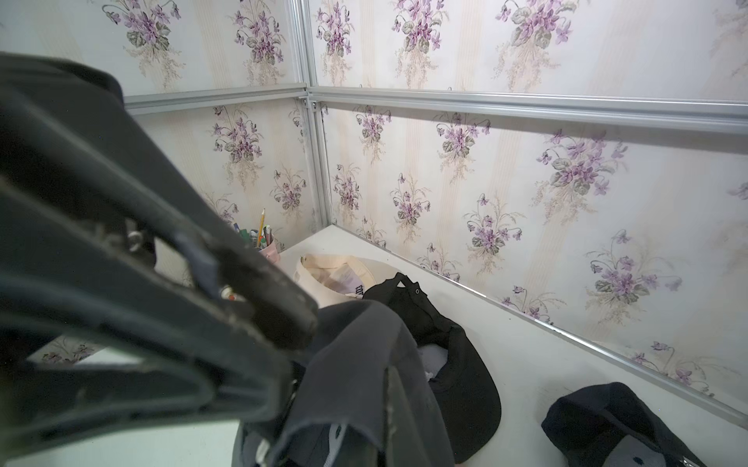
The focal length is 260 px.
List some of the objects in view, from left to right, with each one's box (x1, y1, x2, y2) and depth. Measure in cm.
1. black cap: [363, 273, 501, 463]; 40.1 cm
2. black cap: [542, 382, 704, 467]; 35.8 cm

